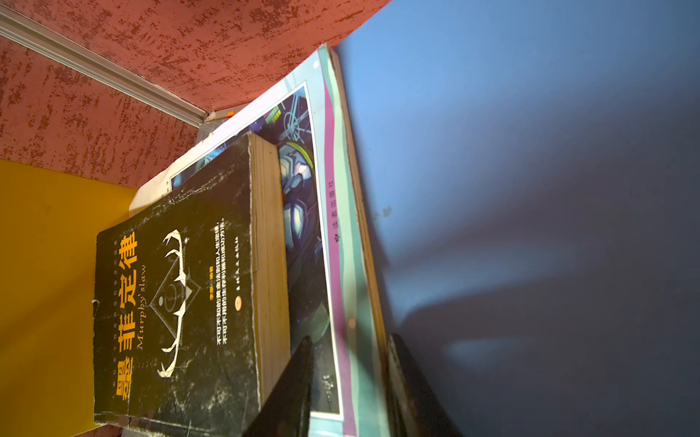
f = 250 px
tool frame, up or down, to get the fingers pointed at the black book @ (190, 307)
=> down
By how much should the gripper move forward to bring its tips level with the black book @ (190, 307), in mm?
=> 44 mm
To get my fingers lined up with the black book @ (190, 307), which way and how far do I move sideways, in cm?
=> left 8.8 cm
